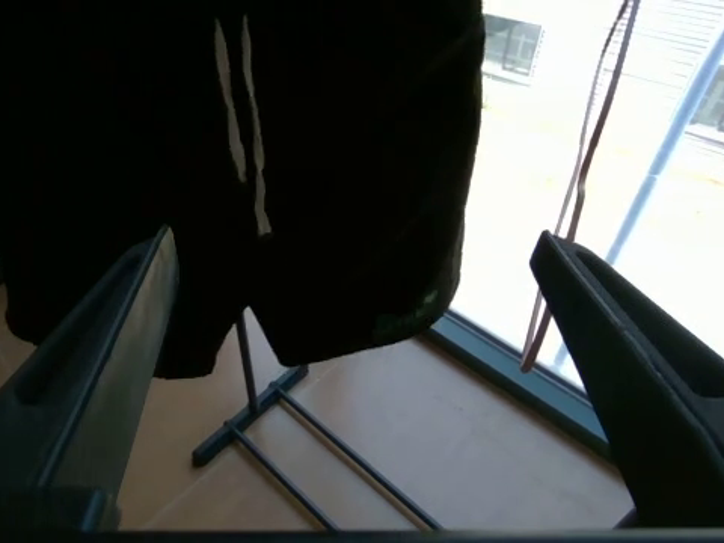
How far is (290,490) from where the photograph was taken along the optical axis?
1.187m

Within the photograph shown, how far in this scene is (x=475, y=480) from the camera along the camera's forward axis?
47.88 inches

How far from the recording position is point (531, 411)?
1364 millimetres

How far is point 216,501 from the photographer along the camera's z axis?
116.8 centimetres

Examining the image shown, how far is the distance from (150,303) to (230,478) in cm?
124.1

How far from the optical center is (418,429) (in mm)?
1313

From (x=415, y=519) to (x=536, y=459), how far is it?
35.2 cm

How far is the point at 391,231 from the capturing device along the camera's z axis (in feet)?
1.742

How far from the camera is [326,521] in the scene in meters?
1.115

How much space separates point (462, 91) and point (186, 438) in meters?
1.186

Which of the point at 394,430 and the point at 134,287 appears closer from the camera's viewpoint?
the point at 134,287

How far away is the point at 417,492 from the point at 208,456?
541mm

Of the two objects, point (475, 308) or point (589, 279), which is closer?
point (589, 279)

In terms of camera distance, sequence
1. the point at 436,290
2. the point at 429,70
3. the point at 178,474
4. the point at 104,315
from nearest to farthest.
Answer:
1. the point at 104,315
2. the point at 429,70
3. the point at 436,290
4. the point at 178,474

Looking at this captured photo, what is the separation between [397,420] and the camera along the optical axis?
1.330 metres

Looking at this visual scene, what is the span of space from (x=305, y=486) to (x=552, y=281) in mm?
1186

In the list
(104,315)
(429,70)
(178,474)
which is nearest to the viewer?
(104,315)

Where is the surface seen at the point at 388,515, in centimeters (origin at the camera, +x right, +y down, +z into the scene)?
(6.1, 57.3, 114.9)

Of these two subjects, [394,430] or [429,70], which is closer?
[429,70]

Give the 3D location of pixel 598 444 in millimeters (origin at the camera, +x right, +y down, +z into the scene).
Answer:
(588, 432, 1262)

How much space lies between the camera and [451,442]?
4.223ft

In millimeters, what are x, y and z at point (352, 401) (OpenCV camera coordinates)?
(-29, 365, 1366)

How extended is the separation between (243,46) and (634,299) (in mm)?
349
